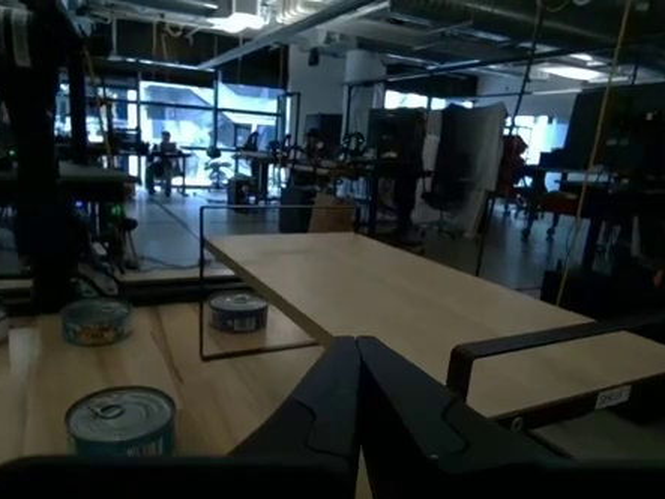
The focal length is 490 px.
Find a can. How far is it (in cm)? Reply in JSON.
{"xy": [98, 325], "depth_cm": 58.7}
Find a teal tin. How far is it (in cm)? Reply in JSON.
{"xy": [120, 418], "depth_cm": 38.7}
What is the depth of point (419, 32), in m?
4.031
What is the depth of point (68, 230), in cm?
67.1
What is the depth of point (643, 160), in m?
2.691
